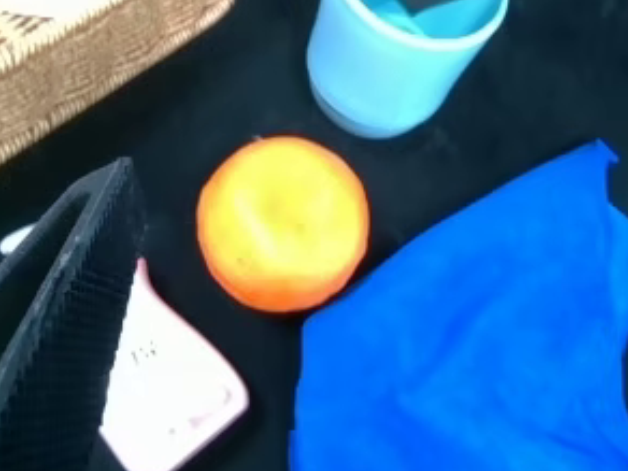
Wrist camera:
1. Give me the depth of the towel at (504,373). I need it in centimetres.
28.9 centimetres
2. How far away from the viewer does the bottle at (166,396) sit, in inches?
10.6 inches
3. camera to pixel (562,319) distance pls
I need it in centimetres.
30.2 centimetres
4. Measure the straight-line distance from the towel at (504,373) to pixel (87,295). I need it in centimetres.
22.6 centimetres
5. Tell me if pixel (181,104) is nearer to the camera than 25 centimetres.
no
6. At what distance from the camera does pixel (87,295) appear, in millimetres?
98 millimetres
